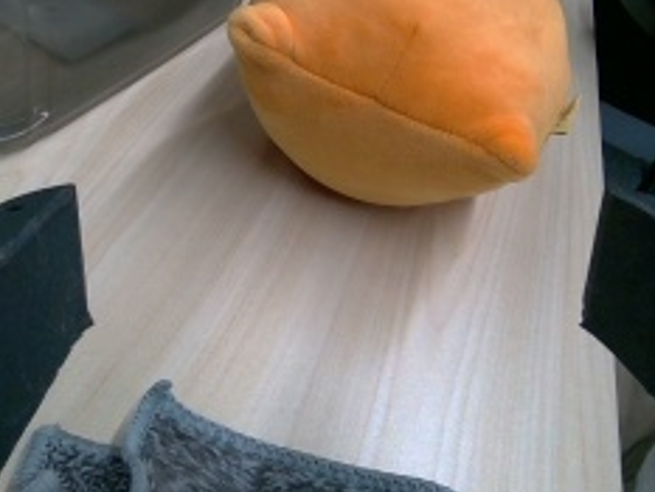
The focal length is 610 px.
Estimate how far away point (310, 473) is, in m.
0.166
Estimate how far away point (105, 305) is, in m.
0.201
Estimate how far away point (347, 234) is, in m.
0.246
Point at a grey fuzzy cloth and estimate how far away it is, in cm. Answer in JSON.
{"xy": [186, 465], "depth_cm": 15.6}
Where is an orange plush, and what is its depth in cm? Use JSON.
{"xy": [397, 29], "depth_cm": 19.5}
